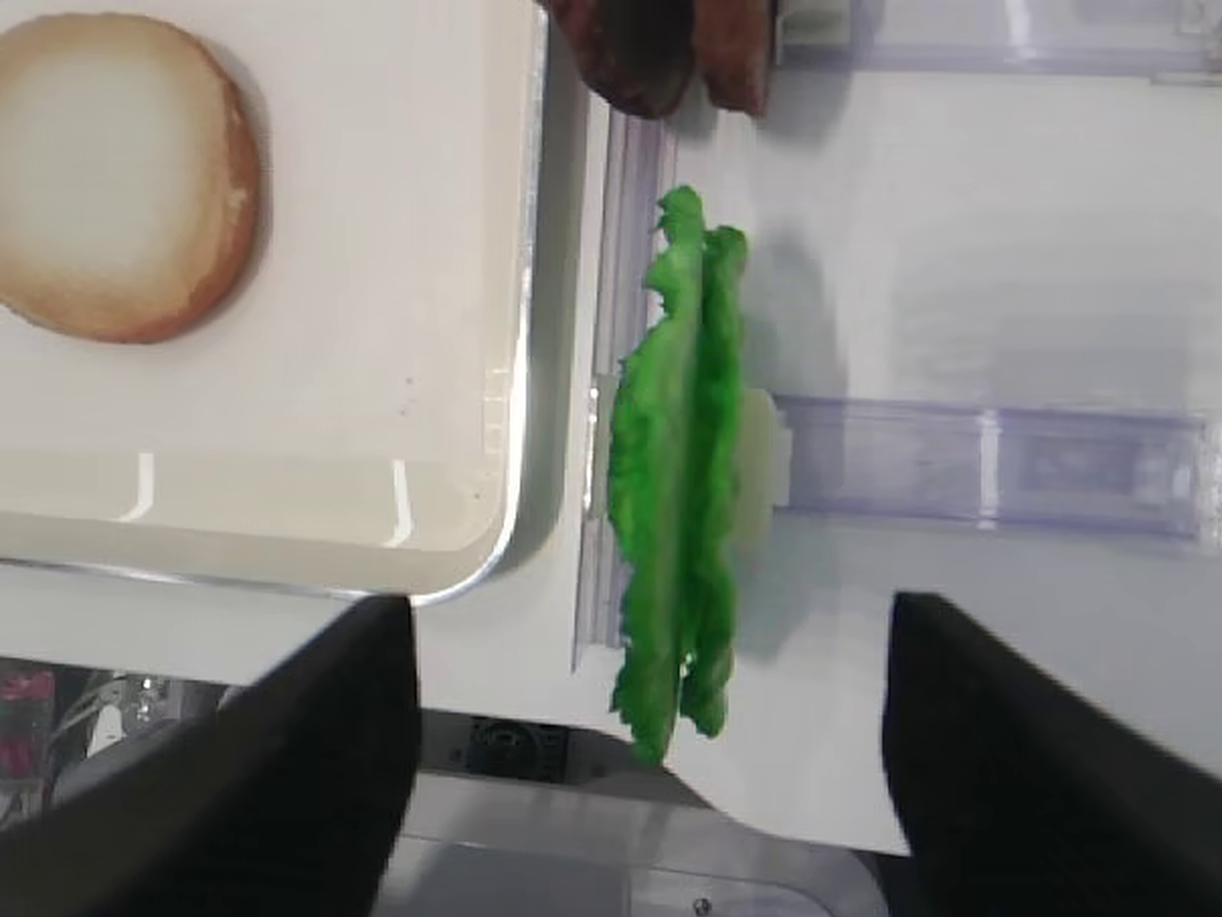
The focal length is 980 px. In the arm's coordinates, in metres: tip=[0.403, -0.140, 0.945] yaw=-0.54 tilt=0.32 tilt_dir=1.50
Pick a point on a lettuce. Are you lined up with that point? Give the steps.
Lettuce: pixel (686, 488)
Where the gripper would land: (697, 561)
Gap right in the picture ≈ -0.002 m
Gap up in the picture ≈ 0.014 m
Picture right, in the arm's axes = (cos(yaw), sin(yaw)) = (cos(-0.54), sin(-0.54)) = (0.858, -0.514)
Picture up, in the arm's axes = (-sin(yaw), cos(yaw)) = (0.514, 0.858)
Move = gap right × picture right + gap up × picture up = -0.002 × (0.858, -0.514) + 0.014 × (0.514, 0.858) = (0.005, 0.013) m
Target = tip + move = (0.403, -0.140) + (0.005, 0.013) = (0.408, -0.127) m
Length of the move = √(0.005² + 0.013²) = 0.014 m
Lined up (within 0.02 m)? 0.014 < 0.02, so yes
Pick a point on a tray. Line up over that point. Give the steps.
Tray: pixel (435, 549)
Where the gripper would land: (697, 561)
Gap right in the picture ≈ -0.090 m
Gap up in the picture ≈ -0.020 m
Picture right, in the arm's axes = (cos(yaw), sin(yaw)) = (cos(-0.54), sin(-0.54)) = (0.858, -0.514)
Picture up, in the arm's axes = (-sin(yaw), cos(yaw)) = (0.514, 0.858)
Move = gap right × picture right + gap up × picture up = -0.090 × (0.858, -0.514) + (-0.020) × (0.514, 0.858) = (-0.087, 0.029) m
Target = tip + move = (0.403, -0.140) + (-0.087, 0.029) = (0.316, -0.111) m
Length of the move = √((-0.087)² + 0.029²) = 0.092 m
Lined up to begin with (within 0.02 m)? 0.092 ≥ 0.02, so no
